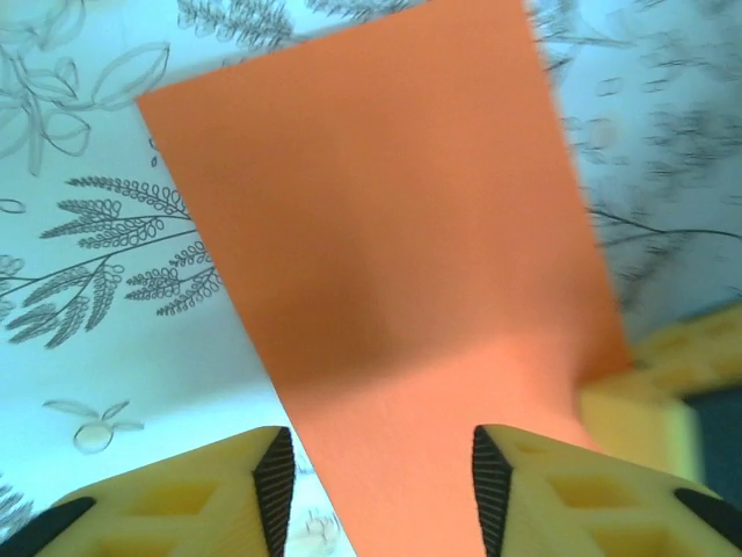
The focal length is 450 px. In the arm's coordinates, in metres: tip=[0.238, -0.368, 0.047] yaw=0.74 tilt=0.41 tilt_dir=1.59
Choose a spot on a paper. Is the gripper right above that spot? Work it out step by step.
Paper: at (383, 255)
Spot straight below the gripper: (349, 386)
Offset right in the picture ≈ 0.011 m
Offset up in the picture ≈ 0.036 m
Picture right, in the arm's axes = (cos(yaw), sin(yaw)) = (cos(0.74), sin(0.74)) = (0.738, 0.674)
Picture up, in the arm's axes = (-sin(yaw), cos(yaw)) = (-0.674, 0.738)
Move = offset right × picture right + offset up × picture up = 0.011 × (0.738, 0.674) + 0.036 × (-0.674, 0.738) = (-0.016, 0.034) m
New position = tip + move = (0.238, -0.368) + (-0.016, 0.034) = (0.222, -0.334) m
Length of the move = √((-0.016)² + 0.034²) = 0.038 m
Lined up (within 0.02 m)? 0.038 ≥ 0.02, so no
